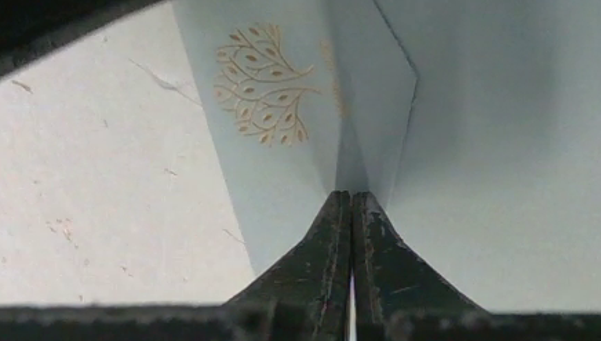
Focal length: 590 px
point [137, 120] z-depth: 16.8 cm
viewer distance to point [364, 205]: 13.2 cm
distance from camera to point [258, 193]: 16.2 cm
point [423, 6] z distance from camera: 11.7 cm
